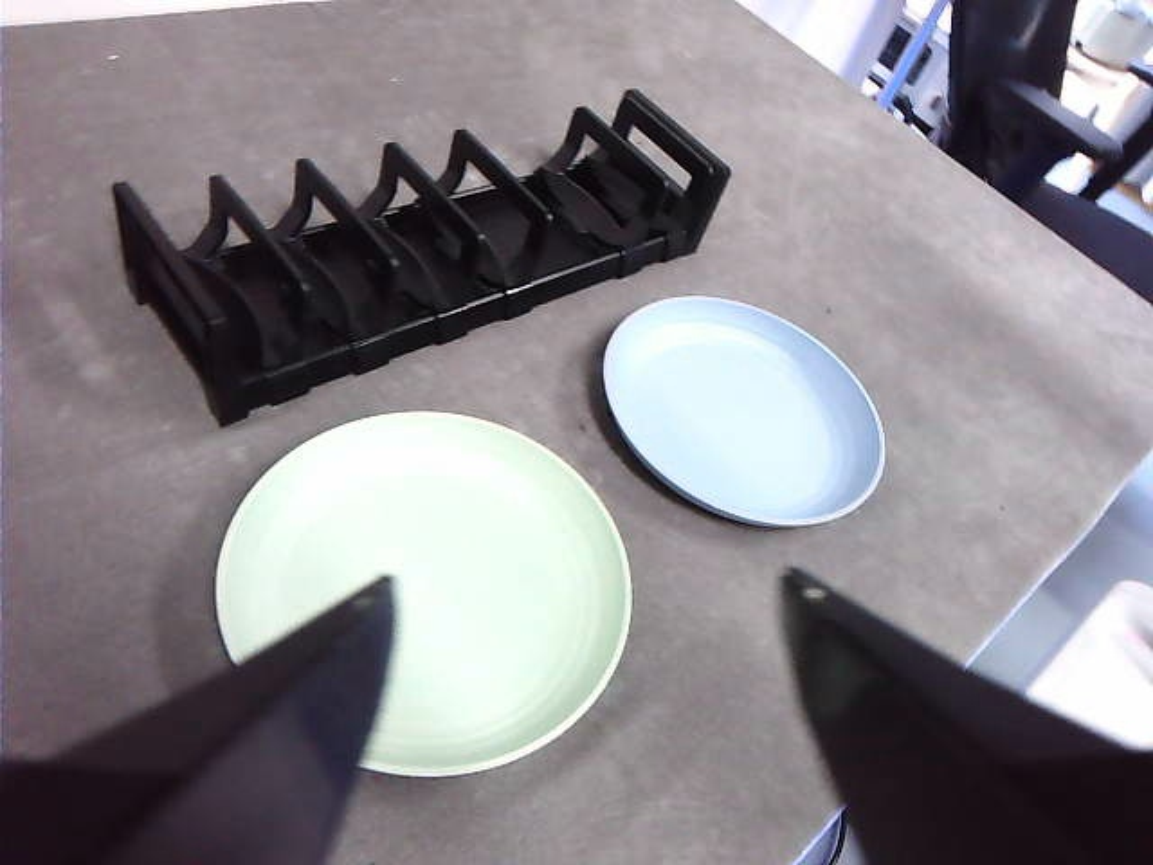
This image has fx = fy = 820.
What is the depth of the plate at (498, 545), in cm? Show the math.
Physical span ≈ 19.8 cm
Edge pixels: (278, 462), (582, 711)
Span in pixels = √((582 − 278)² + (711 − 462)²) = 393 px
Distance from the camera = focal length × physical span / span in pixels = 820 × 19.8 / 393 = 41.3 cm
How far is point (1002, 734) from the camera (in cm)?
8.2
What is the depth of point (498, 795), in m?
0.370
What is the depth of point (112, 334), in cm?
47.3
